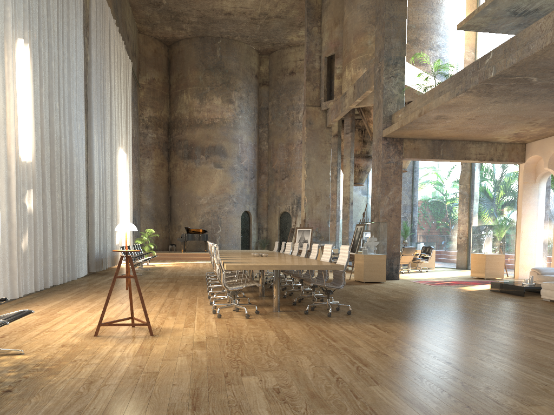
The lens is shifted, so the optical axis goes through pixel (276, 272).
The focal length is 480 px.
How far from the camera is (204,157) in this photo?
25.2m

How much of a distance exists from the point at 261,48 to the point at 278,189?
7.79 metres

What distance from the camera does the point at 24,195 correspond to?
26.9 ft

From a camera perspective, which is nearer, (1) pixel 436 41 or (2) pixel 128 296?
(2) pixel 128 296

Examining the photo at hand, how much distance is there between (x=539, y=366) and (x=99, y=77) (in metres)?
14.1

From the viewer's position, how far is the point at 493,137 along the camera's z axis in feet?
41.5

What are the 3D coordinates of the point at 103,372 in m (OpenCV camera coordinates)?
(-1.43, 0.83, 3.90)

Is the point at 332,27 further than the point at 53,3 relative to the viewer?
Yes

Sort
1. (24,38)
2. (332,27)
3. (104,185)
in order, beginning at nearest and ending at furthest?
(24,38)
(104,185)
(332,27)

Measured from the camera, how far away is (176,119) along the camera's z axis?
25.8 m

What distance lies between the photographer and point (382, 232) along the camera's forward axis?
5514cm

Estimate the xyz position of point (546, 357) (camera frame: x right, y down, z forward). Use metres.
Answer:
(2.59, 0.83, 4.57)

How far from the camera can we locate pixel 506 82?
27.1 feet

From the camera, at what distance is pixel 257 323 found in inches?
243

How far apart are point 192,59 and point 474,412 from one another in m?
25.6

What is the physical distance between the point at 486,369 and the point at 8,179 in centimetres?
741

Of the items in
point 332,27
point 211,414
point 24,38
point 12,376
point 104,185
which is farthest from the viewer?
point 332,27

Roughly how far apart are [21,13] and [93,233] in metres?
6.56

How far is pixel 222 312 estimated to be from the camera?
7.14 meters

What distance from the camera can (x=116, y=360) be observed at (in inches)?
169

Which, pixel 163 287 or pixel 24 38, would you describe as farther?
pixel 163 287

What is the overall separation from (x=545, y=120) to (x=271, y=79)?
1899 cm

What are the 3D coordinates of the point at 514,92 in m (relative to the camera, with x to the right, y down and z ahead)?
(4.39, -3.31, 8.79)
